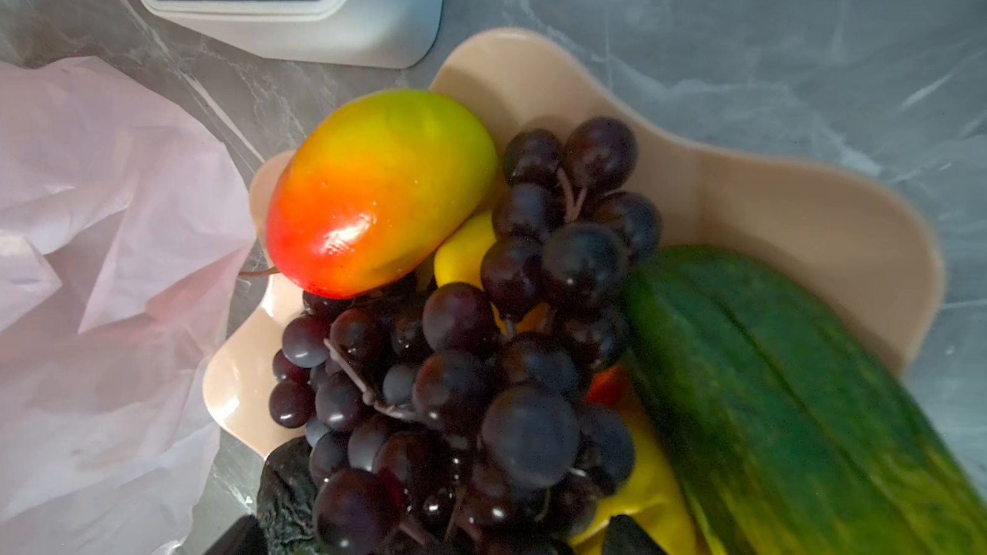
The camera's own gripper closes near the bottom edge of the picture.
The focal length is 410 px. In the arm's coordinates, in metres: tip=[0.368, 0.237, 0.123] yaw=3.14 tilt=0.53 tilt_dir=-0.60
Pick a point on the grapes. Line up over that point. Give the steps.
Grapes: pixel (458, 421)
Going straight down, the gripper lands at: (444, 540)
Gap right in the image ≈ 0.002 m
Gap up in the image ≈ 0.027 m
Image right, in the arm's axes = (cos(yaw), sin(yaw)) = (cos(3.14), sin(3.14)) = (-1.000, 0.002)
Image up, in the arm's axes = (-sin(yaw), cos(yaw)) = (-0.002, -1.000)
Move = gap right × image right + gap up × image up = 0.002 × (-1.000, 0.002) + 0.027 × (-0.002, -1.000) = (-0.002, -0.027) m
Target = tip + move = (0.368, 0.237) + (-0.002, -0.027) = (0.366, 0.210) m
Length of the move = √((-0.002)² + (-0.027)²) = 0.027 m
Lined up before moving (within 0.02 m)? 0.027 ≥ 0.02, so no
